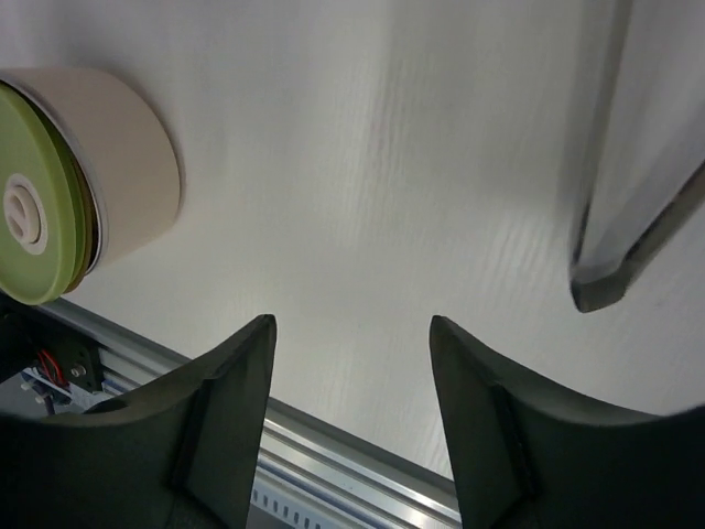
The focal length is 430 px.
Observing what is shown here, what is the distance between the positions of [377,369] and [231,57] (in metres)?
0.195

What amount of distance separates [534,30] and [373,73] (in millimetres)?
68

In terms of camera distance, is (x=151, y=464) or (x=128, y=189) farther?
(x=128, y=189)

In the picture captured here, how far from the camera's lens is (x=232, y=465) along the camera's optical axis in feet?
0.325

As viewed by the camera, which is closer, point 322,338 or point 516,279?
point 516,279

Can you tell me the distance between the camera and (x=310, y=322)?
10.94 inches

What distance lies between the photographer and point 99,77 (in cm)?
23.7

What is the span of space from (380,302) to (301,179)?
82 millimetres

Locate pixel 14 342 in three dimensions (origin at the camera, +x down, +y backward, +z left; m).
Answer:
(0.070, -0.410, 0.329)

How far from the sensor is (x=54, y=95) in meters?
0.206

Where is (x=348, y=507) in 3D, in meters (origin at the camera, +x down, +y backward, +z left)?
(0.194, -0.349, 0.007)

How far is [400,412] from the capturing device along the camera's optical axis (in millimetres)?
280

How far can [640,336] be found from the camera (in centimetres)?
19.7

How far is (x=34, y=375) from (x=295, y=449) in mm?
353

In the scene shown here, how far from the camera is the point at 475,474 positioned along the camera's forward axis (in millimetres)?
96

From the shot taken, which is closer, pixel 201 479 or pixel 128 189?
pixel 201 479

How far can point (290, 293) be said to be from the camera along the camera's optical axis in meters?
0.273

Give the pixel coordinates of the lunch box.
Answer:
(121,154)
